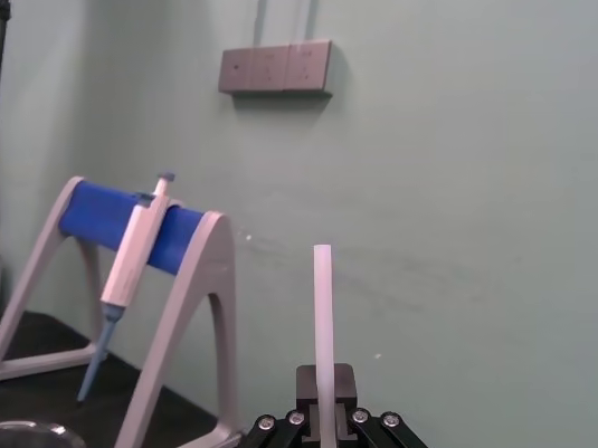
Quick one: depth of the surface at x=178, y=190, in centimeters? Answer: approx. 101.3cm
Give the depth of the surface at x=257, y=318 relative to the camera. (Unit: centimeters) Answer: approx. 86.8cm
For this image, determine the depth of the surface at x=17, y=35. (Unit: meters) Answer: approx. 1.526m
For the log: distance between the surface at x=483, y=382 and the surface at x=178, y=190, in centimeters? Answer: approx. 73.1cm
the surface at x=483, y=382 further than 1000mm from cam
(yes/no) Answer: no
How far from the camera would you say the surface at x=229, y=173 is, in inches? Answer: approx. 36.2in
